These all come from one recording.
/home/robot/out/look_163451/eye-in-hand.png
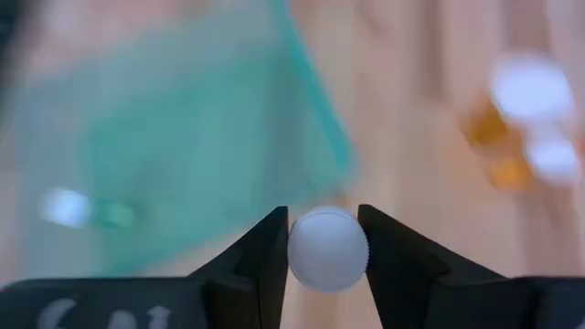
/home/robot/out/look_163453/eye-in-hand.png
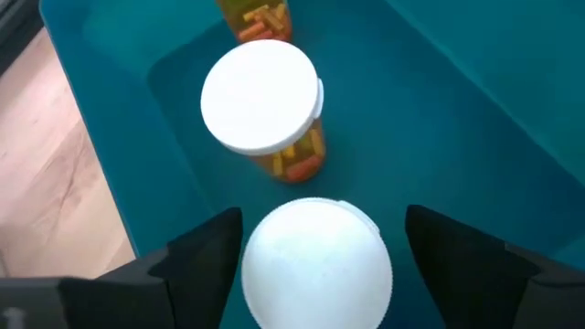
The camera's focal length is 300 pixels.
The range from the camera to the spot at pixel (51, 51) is 23.6 centimetres.
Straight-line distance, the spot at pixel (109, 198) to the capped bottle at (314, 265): 16.3 centimetres.
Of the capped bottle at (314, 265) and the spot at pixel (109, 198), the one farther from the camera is the spot at pixel (109, 198).
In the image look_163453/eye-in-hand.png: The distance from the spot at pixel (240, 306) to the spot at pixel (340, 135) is 10.4 centimetres.
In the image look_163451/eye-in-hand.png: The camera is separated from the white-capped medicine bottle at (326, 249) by 9.2 centimetres.
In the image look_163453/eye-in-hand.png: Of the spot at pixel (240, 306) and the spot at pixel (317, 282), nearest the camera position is the spot at pixel (317, 282).
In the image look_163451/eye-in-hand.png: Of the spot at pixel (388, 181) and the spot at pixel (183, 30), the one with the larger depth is the spot at pixel (183, 30).
